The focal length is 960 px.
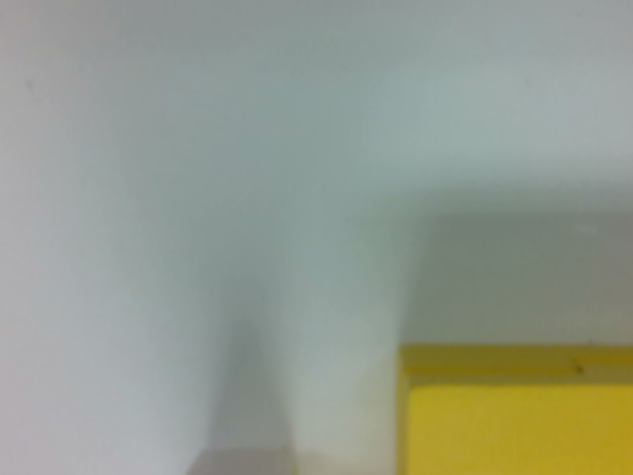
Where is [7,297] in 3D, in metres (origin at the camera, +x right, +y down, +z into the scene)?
(-0.048, 0.009, 0.154)

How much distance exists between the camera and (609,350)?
0.487ft

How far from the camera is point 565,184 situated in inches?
5.91

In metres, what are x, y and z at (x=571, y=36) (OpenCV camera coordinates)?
(0.040, -0.031, 0.149)

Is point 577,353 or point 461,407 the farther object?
point 577,353

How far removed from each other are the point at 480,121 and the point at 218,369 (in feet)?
0.186

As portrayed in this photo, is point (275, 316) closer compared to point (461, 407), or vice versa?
point (461, 407)

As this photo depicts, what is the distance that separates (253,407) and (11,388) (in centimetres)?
3.8

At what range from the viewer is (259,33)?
0.151 m

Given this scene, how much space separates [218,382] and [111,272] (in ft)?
0.079

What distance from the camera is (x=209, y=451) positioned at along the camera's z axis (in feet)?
0.493

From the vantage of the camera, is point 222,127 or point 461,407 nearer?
point 461,407

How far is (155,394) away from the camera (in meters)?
0.154

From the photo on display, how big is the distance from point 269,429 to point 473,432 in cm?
4.1

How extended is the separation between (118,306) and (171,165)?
0.078 feet

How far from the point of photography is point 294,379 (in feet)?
0.501

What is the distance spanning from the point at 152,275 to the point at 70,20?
42 millimetres

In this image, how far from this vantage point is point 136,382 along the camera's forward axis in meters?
0.154

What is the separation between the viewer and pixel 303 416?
0.153m

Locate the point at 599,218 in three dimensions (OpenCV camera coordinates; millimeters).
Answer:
(44, -3, 150)

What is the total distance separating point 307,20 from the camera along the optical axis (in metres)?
0.151
